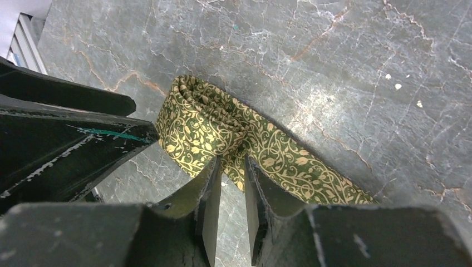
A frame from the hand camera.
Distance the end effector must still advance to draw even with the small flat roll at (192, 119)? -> ~2.2 centimeters
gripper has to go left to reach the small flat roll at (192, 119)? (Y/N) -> Y
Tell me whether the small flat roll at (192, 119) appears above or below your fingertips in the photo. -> above
